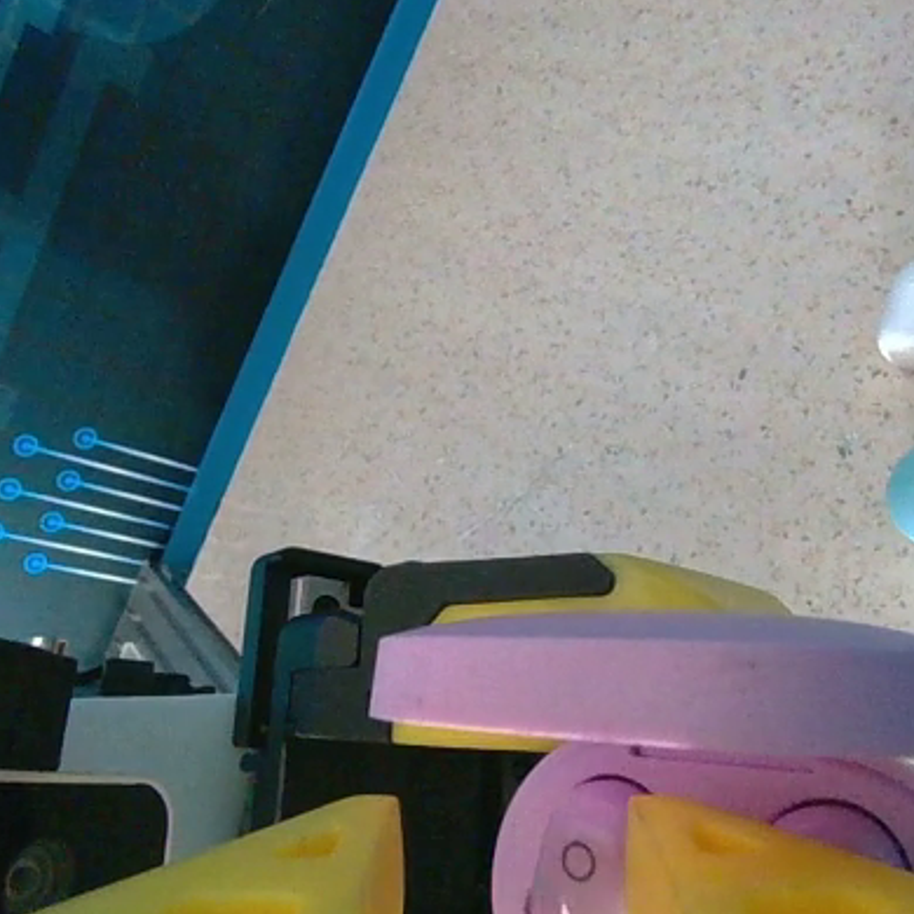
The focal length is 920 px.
Quick one: fingertip distance to the light purple earbud at 577,901? Reply in plain English.

Around 1.3 centimeters to the light purple earbud at 577,901.

